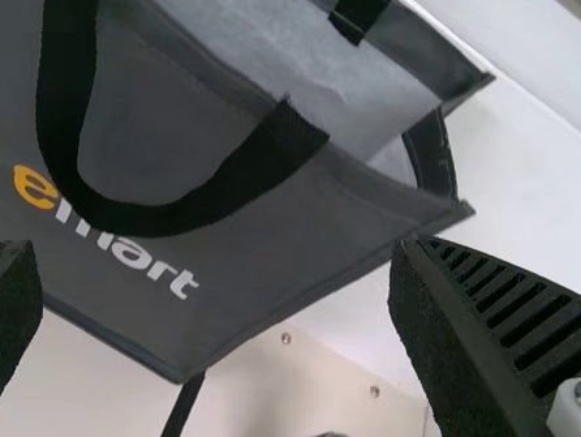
closer one (pixel (202, 82), pixel (465, 108)):
Pixel (202, 82).
sensor-to-pixel (358, 93) distance:
14 in.
distant one of pixel (285, 51), pixel (537, 365):
Pixel (285, 51).
farther from viewpoint pixel (279, 378) vs pixel (357, 239):
Pixel (279, 378).
